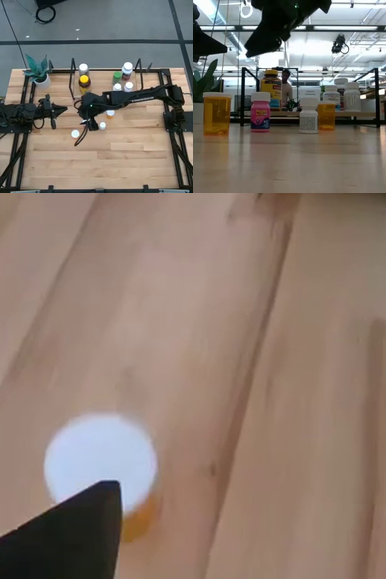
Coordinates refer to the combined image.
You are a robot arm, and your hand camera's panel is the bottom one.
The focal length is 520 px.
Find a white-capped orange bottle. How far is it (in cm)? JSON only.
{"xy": [99, 464], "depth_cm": 21.0}
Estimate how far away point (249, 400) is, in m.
0.302
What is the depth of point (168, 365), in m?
0.308
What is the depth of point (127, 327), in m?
0.318
